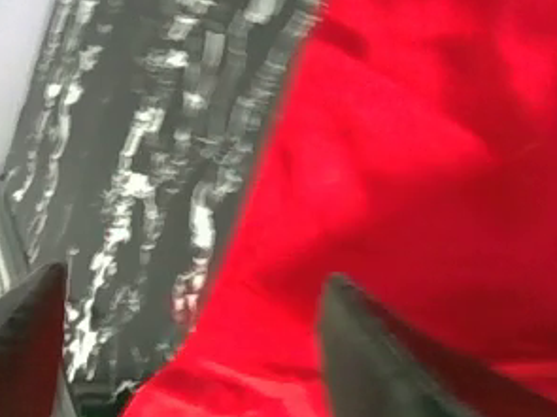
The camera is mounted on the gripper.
real distance the surface at [491, 342] to the surface at [53, 176] (centimetres) = 40.3
farther object (the surface at [533, 385] | the surface at [157, 146]) = surface at [157, 146]
distance from camera to the surface at [53, 176] (centimetres) = 55.2
